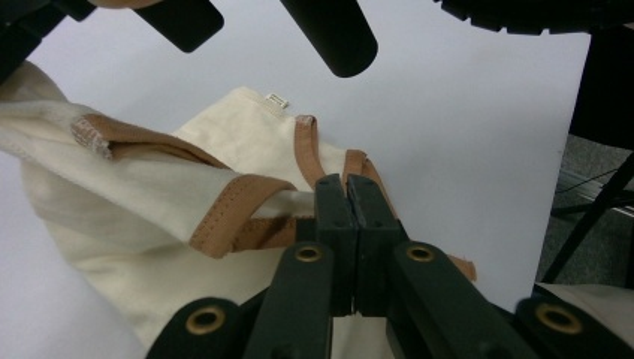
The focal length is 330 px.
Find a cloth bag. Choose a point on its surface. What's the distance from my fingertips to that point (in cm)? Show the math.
Where the fingertips would meet: at (344, 201), depth ≈ 11.4 cm
Cloth bag: at (157, 204), depth ≈ 9.4 cm
Ahead = object depth - fingertip depth = 9.4 - 11.4 = -2.0 cm
Right of the fingertips ≈ -5.6 cm
Down from the fingertips ≈ 0.0 cm
Distance = √(ahead² + right² + down²) = √((-2.0)² + (-5.6)² + 0.0²) = 5.9 cm
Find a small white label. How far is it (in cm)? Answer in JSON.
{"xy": [271, 96], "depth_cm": 26.2}
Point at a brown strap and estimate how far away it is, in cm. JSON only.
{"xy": [307, 142], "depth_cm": 21.8}
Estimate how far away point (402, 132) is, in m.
0.247
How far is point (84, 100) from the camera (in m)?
0.252
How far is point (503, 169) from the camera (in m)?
0.229
